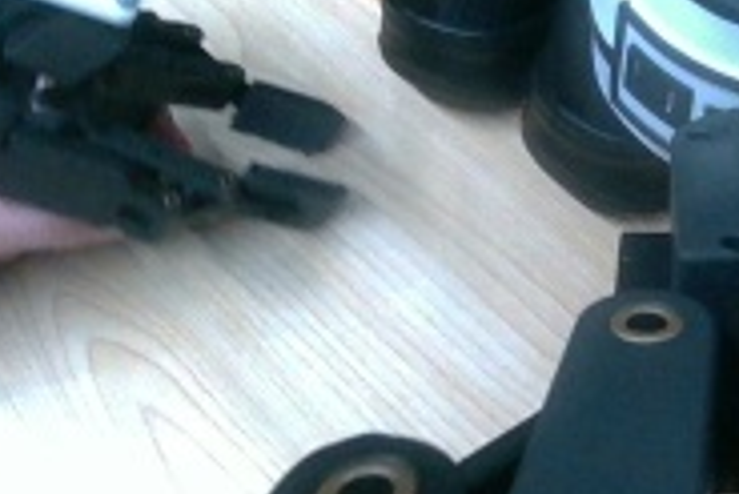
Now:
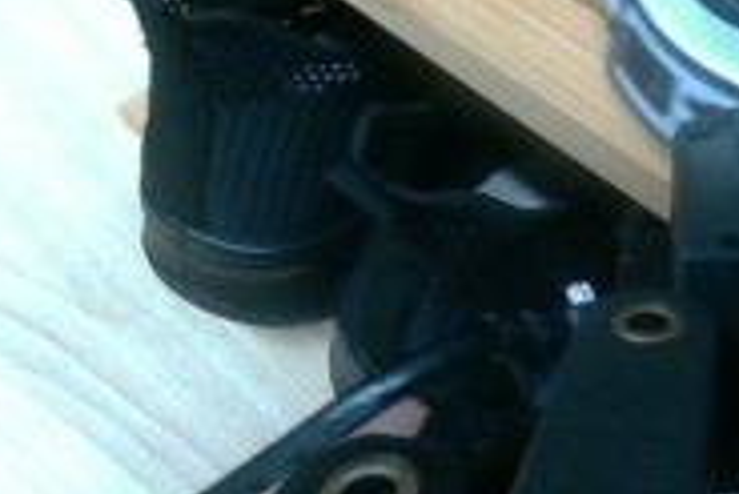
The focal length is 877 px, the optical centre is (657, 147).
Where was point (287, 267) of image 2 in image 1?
[491, 50]
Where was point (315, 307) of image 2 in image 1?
[507, 91]
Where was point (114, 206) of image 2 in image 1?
[351, 39]
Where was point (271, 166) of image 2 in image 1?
out of view
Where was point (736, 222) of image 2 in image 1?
on the gripper
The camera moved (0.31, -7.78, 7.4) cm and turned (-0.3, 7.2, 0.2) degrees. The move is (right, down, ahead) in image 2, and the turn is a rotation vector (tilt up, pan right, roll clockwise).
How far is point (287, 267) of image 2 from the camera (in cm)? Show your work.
In image 1: (491, 50)
Lens distortion: small
Corrected for the turn = (491, 50) rotated by (0.3, -7.2, -0.2) degrees = (373, 43)
Shift in y = 43 − 267 = -224 px
Pixels from centre = 43 − 147 = -104 px
Depth = (focal length × move down − pixels from centre × move ahead) / shift = (877 × (-7.78) − (-104) × 7.4) / (-224) = (-6823.06 − (-769.6)) / (-224) = -6053.46 / (-224) = 27.0 cm
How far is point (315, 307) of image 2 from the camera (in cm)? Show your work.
In image 1: (507, 91)
Lens distortion: small
Corrected for the turn = (507, 91) rotated by (0.3, -7.2, -0.2) degrees = (390, 85)
Shift in y = 85 − 307 = -222 px
Pixels from centre = 85 − 147 = -62 px
Depth = (focal length × move down − pixels from centre × move ahead) / shift = (877 × (-7.78) − (-62) × 7.4) / (-222) = (-6823.06 − (-458.8)) / (-222) = -6364.26 / (-222) = 28.7 cm
